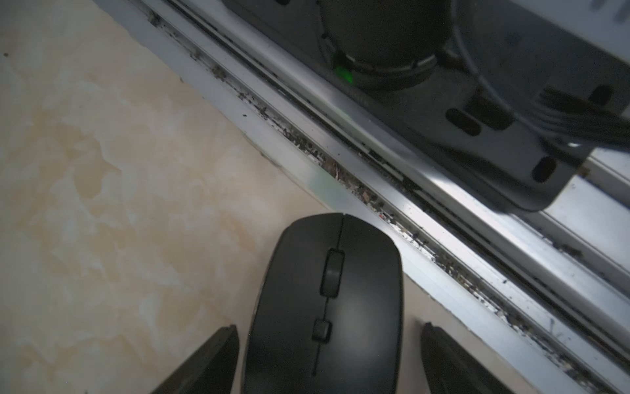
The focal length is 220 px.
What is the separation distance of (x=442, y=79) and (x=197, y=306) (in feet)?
0.495

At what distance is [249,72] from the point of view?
0.130 m

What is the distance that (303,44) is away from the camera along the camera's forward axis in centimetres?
10.9

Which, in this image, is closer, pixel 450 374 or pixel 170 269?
pixel 450 374

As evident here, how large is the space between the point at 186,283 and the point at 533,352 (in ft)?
0.519

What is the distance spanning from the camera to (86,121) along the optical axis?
5.33 inches

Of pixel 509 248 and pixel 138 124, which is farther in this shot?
pixel 138 124

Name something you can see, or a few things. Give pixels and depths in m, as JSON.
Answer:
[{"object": "metal rail", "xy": [446, 208], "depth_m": 0.104}]

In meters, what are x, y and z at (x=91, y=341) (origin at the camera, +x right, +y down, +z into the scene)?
(-0.118, 0.065, 0.113)

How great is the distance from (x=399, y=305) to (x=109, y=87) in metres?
0.200

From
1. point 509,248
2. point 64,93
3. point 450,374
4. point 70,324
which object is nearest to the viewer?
point 450,374

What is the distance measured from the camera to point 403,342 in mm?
96

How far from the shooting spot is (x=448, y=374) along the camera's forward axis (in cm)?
7.2

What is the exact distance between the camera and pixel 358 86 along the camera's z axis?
4.11 inches

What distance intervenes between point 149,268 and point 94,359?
0.161 ft

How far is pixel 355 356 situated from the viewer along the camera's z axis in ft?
0.263

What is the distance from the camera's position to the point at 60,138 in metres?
0.136

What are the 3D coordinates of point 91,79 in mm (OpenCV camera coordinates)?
(-146, -76, 140)
